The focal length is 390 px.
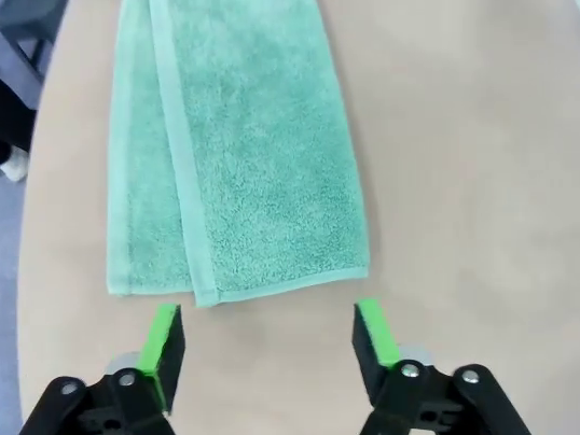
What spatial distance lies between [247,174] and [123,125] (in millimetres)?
118

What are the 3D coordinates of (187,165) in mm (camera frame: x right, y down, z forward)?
(-80, -41, 298)

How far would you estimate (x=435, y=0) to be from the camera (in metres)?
0.325

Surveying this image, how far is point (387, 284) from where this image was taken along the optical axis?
11.09 inches

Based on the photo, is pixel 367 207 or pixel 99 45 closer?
pixel 367 207

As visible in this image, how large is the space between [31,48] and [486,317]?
5.180ft

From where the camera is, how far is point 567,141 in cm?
30.0

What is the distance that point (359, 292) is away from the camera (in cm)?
28.1

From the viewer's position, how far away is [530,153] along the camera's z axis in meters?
0.298

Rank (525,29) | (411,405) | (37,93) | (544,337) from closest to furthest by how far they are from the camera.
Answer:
(411,405), (544,337), (525,29), (37,93)

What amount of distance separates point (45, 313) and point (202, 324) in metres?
0.141

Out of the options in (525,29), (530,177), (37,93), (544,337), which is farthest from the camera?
(37,93)

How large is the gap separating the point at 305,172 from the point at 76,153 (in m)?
0.200

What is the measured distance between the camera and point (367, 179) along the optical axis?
29.6cm

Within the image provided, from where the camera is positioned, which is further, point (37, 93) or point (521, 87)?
point (37, 93)

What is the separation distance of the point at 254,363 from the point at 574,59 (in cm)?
43.2

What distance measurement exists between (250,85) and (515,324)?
29.3 centimetres

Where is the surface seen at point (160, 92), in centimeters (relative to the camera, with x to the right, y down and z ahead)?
(-11.0, -10.7, 30.9)

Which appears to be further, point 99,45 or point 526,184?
point 99,45

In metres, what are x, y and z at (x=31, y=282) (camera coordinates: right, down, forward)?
(-0.223, 0.058, 0.286)

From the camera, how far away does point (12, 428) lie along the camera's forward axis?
3.497ft

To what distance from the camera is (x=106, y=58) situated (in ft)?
1.049

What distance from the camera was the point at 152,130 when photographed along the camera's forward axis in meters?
0.305
